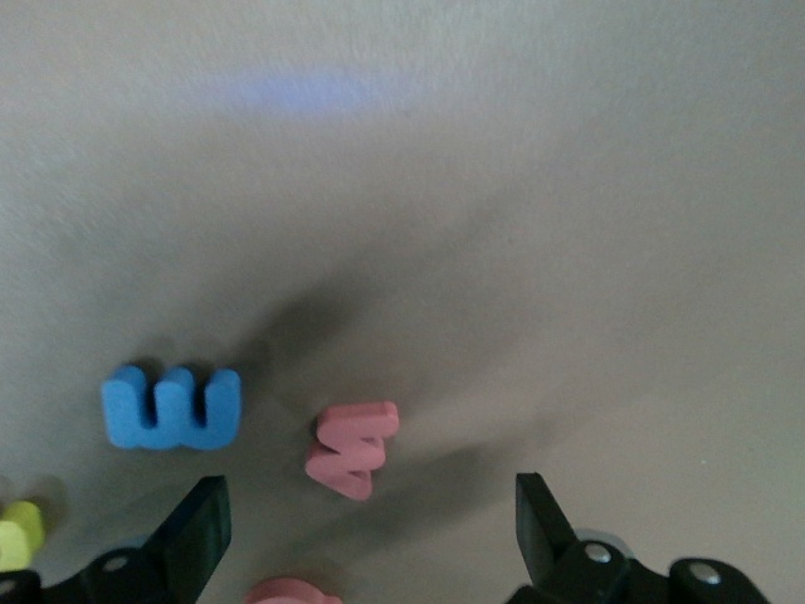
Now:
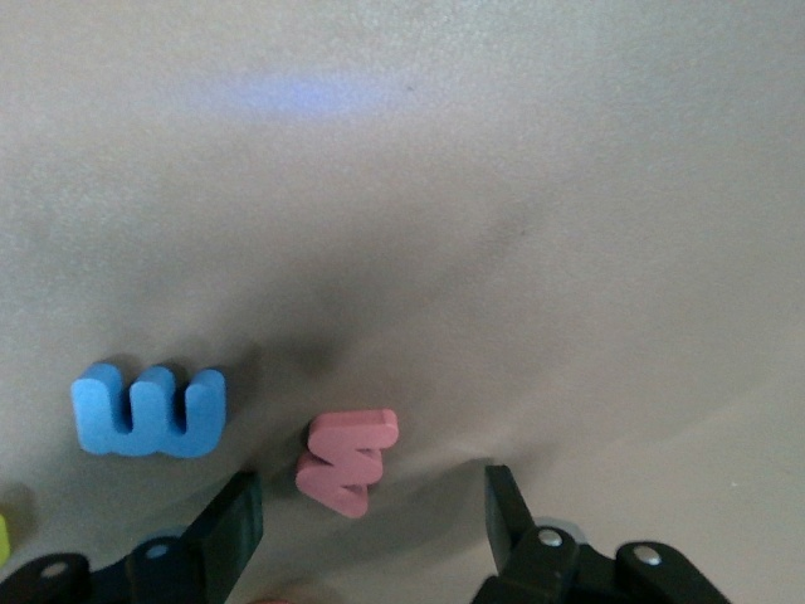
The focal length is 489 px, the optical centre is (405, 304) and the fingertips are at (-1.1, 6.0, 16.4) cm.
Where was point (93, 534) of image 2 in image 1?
[118, 520]
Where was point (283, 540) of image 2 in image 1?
[294, 522]
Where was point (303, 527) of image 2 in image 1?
[313, 510]
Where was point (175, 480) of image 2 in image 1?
[194, 469]
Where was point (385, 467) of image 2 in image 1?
[387, 453]
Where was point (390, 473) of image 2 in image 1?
[393, 457]
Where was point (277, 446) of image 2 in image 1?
[288, 436]
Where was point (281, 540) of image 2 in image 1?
[291, 522]
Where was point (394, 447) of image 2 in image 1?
[395, 434]
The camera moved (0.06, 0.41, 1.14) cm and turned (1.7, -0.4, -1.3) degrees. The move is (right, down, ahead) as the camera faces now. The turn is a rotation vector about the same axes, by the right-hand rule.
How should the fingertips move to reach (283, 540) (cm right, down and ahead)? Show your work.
Same point in image 1: (294, 522)
Lens distortion: small
With the camera's turn undone = (294, 522) rotated by (-1.7, 0.4, 1.3) degrees = (291, 537)
Disparity in x = 291 - 283 = 8 px, too small to triangulate
Estimated depth ≈ 15.8 cm
Right of the camera = (x - centre x) · depth / focal length = (283 - 405) · 15.8 / 489 = -3.9 cm
Down from the camera = (y - centre y) · depth / focal length = (540 - 304) · 15.8 / 489 = 7.6 cm
From the fingertips = (right, down, depth) - fingertips = (-3.9, 7.6, 15.8) - (-1.1, 6.0, 16.4) = (-2.8, 1.6, -0.6) cm
Between the fingers? maybe
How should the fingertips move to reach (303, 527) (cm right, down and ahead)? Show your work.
Same point in image 1: (313, 510)
Lens distortion: small
With the camera's turn undone = (313, 510) rotated by (-1.7, 0.4, 1.3) degrees = (310, 525)
Disparity in x = 310 - 303 = 7 px, too small to triangulate
Estimated depth ≈ 15.7 cm
Right of the camera = (x - centre x) · depth / focal length = (303 - 405) · 15.7 / 489 = -3.3 cm
Down from the camera = (y - centre y) · depth / focal length = (527 - 304) · 15.7 / 489 = 7.2 cm
From the fingertips = (right, down, depth) - fingertips = (-3.3, 7.2, 15.7) - (-1.1, 6.0, 16.4) = (-2.2, 1.2, -0.7) cm
Between the fingers? maybe
